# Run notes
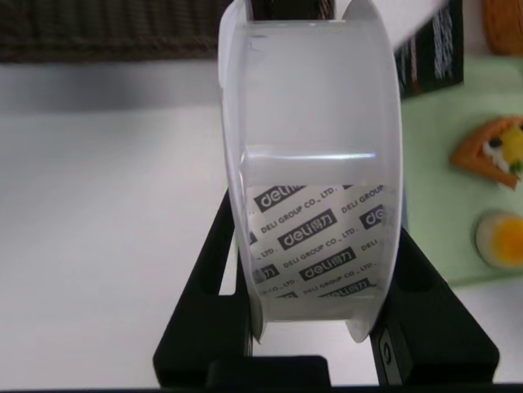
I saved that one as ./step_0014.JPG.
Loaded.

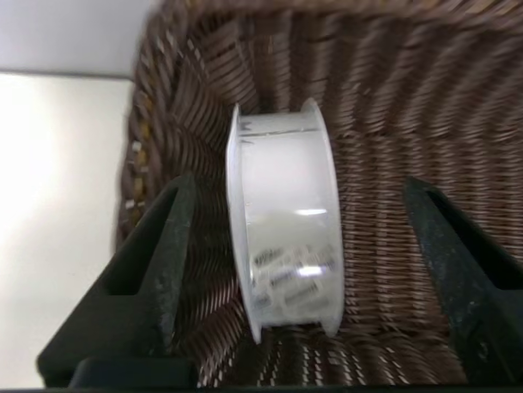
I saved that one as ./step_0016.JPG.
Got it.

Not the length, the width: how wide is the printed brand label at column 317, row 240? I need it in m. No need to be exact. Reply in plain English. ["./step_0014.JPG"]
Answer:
That'd be about 0.03 m.
